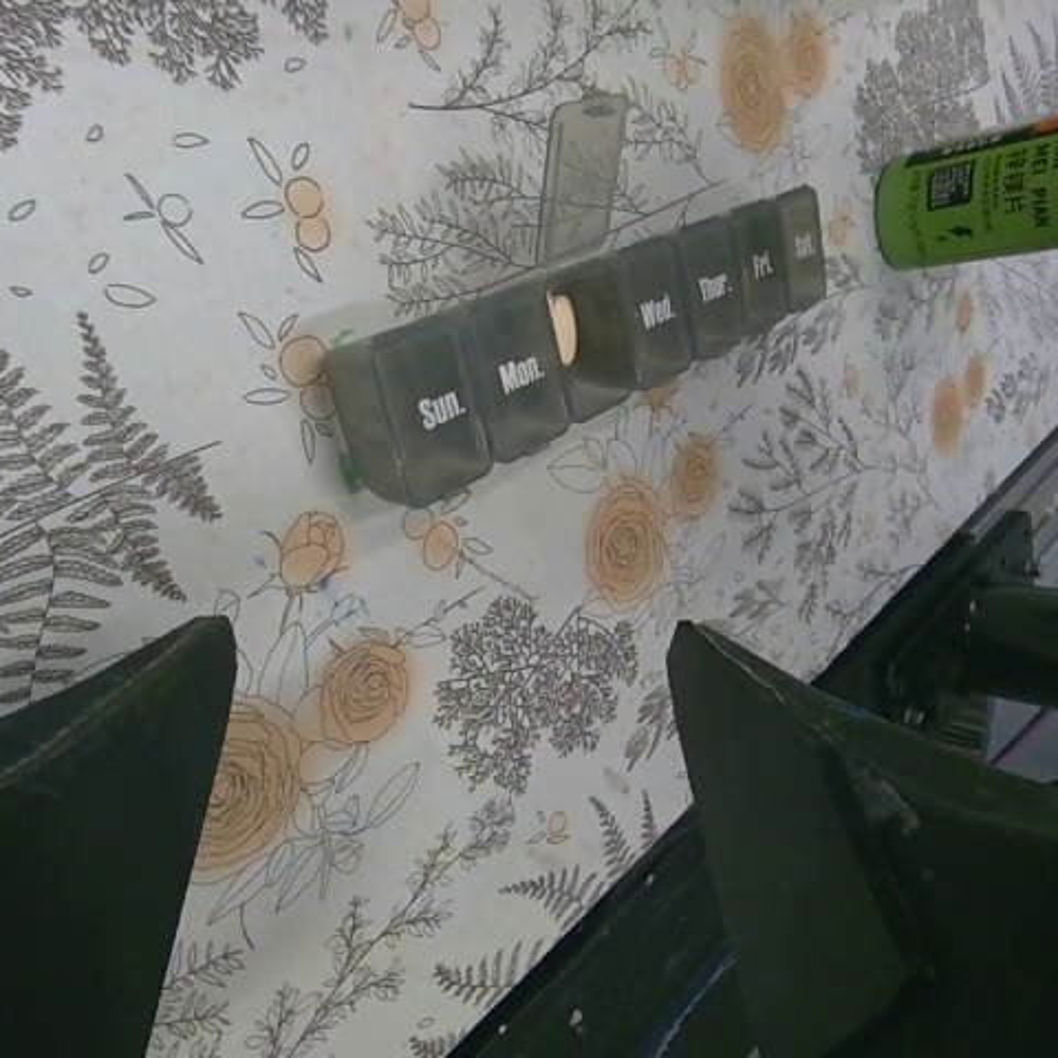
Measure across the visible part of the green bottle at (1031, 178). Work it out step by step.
Physical span ≈ 4.7 cm
Edge pixels: (1021, 127), (1046, 248)
Span in pixels = √((1046 − 1021)² + (248 − 127)²) = 124 px
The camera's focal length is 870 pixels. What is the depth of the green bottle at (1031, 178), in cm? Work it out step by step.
Depth = focal length × physical span ÷ span in pixels = 870 × 4.7 ÷ 124 = 33.0 cm
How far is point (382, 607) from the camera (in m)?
0.219
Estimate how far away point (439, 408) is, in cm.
19.6
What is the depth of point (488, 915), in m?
0.253
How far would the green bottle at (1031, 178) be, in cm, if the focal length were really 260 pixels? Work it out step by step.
Depth = focal length × physical span ÷ span in pixels = 260 × 4.7 ÷ 124 = 9.9 cm
